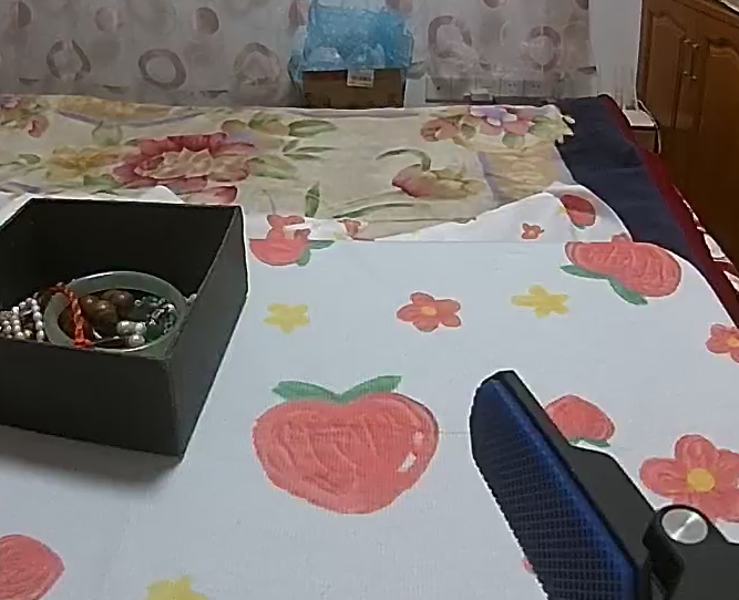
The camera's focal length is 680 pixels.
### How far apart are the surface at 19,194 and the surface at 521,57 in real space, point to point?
Approximately 159.5 cm.

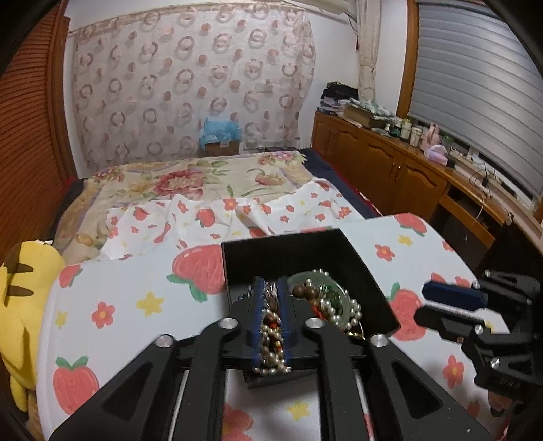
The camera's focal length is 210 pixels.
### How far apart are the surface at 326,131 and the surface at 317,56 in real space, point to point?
Approximately 82.4 cm.

